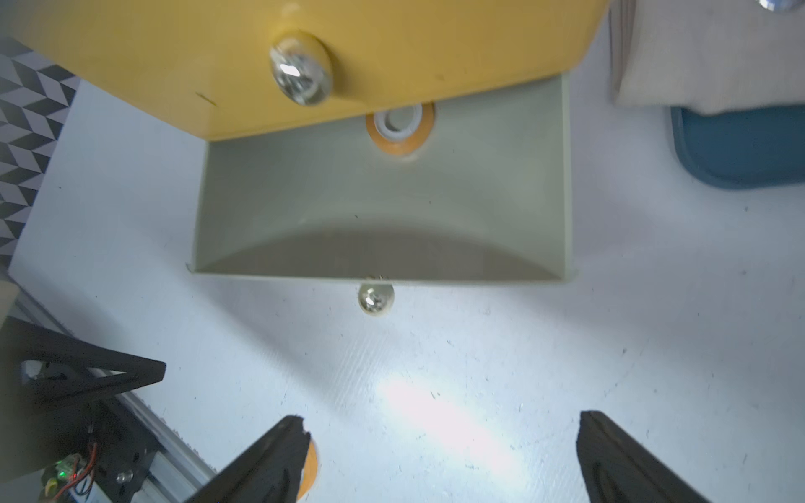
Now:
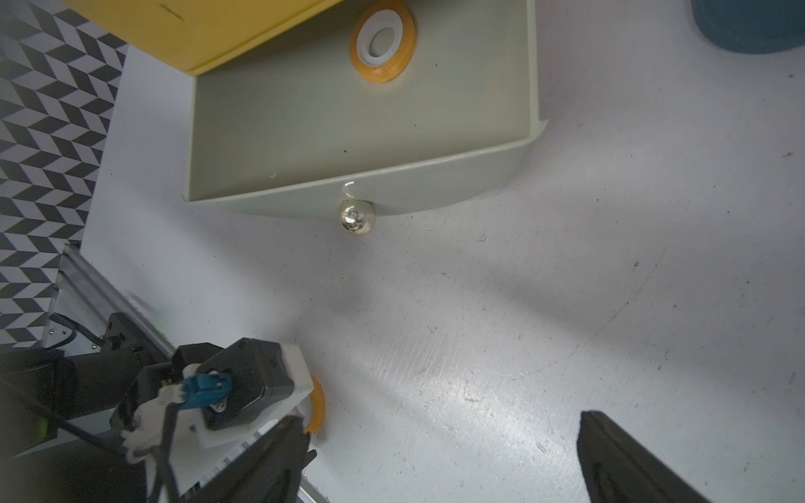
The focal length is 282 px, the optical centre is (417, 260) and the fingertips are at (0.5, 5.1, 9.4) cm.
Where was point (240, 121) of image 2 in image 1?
[252, 185]
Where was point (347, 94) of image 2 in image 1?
[360, 160]
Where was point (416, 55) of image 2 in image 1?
[433, 136]
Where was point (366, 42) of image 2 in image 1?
[383, 114]
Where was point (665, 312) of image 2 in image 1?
[647, 396]
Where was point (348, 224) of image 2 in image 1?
[367, 304]
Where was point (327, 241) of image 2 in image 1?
[326, 296]
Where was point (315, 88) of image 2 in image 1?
[327, 149]
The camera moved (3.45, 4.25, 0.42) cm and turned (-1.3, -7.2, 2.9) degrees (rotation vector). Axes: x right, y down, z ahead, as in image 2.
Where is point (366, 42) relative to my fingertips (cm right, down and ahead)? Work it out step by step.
Match in image 1: (383, 114)
Lens distortion: small
Corrected for the turn = (383, 114) rotated by (1.3, 7.2, -2.9) degrees = (411, 108)
Parallax in y = 108 − 42 = 66 px
Pixels from centre = 108 − 260 = -152 px
Depth = (focal length × move down − pixels from centre × move ahead) ÷ parallax = (282 × 4.25 − (-152) × 0.42) ÷ 66 = (1198.5 − (-63.84)) ÷ 66 = 1262.34 ÷ 66 = 19.1 cm
Right of the camera ≈ -3.5 cm
Down from the camera ≈ -13.8 cm
Offset = (right, down, depth) − fingertips = (-3.5, -13.8, 19.1) − (0.5, 5.1, 9.4) = (-4.0, -18.9, 9.7) cm
Between the fingers? no
